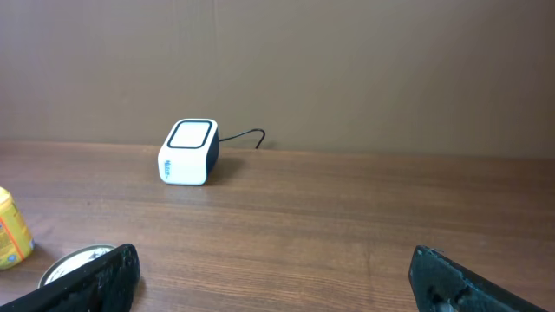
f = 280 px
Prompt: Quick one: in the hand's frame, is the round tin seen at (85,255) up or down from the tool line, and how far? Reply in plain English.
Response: You'd move 15.9 cm down.

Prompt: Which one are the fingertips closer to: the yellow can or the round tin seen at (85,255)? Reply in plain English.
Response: The round tin, it's closer.

